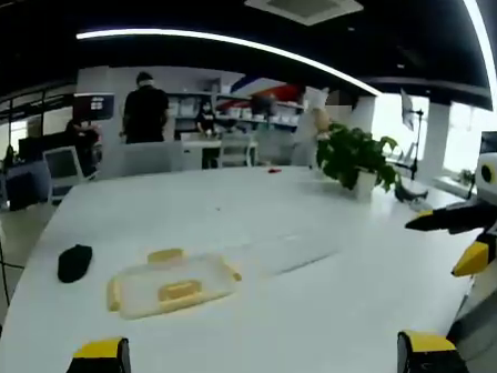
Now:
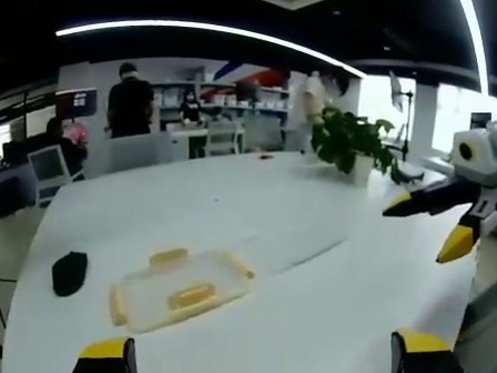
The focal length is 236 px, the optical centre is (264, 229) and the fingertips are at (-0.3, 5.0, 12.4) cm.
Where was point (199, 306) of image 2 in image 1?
[187, 300]
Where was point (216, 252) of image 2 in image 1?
[212, 255]
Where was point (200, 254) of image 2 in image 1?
[197, 256]
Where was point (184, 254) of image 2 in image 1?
[179, 254]
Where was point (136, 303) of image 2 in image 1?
[130, 292]
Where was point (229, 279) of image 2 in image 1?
[218, 279]
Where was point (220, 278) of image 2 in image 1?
[210, 277]
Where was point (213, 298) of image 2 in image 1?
[200, 294]
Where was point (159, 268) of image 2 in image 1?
[155, 264]
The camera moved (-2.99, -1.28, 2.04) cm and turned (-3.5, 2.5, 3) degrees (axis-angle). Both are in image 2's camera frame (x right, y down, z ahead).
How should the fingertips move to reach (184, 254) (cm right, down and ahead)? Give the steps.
Same point in image 1: (179, 254)
Lens distortion: small
Without the rotation = (179, 254) rotated by (3.5, -2.5, -3) degrees = (169, 245)
Shift in x = 169 - 184 = -15 px
Pixels from centre = 169 - 264 = -95 px
Depth = (focal length * move right - pixels from centre * move ahead) / shift = (236 * (-2.99) - (-95) * 2.04) / (-15) = (-705.64 - (-193.8)) / (-15) = -511.84 / (-15) = 34.1 cm
Right of the camera ≈ -12.1 cm
Down from the camera ≈ 3.7 cm
Offset = (right, down, depth) - fingertips = (-12.1, 3.7, 34.1) - (-0.3, 5.0, 12.4) = (-11.8, -1.3, 21.7) cm
Between the fingers? no
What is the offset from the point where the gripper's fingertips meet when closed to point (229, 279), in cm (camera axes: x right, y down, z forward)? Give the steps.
Same point in image 1: (218, 279)
Lens distortion: small
Without the rotation = (218, 279) rotated by (3.5, -2.5, -3) degrees = (210, 267)
Shift in x = 210 - 229 = -19 px
Pixels from centre = 210 - 264 = -54 px
Depth = (focal length * move right - pixels from centre * move ahead) / shift = (236 * (-2.99) - (-54) * 2.04) / (-19) = (-705.64 - (-110.16)) / (-19) = -595.48 / (-19) = 31.3 cm
Right of the camera ≈ -4.9 cm
Down from the camera ≈ 6.7 cm
Offset = (right, down, depth) - fingertips = (-4.9, 6.7, 31.3) - (-0.3, 5.0, 12.4) = (-4.6, 1.7, 18.9) cm
Between the fingers? no
